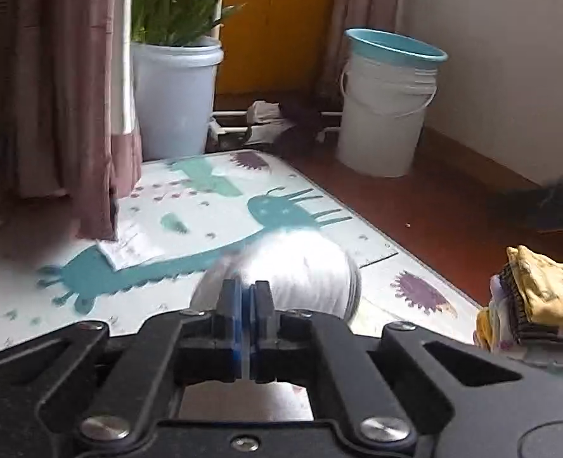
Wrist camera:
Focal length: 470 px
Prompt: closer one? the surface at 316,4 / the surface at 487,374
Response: the surface at 487,374

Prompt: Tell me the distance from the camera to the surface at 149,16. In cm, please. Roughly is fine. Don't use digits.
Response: one hundred twenty-eight centimetres

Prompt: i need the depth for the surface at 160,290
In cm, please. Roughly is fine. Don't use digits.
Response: ninety centimetres

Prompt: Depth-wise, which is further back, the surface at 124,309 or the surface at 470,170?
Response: the surface at 470,170

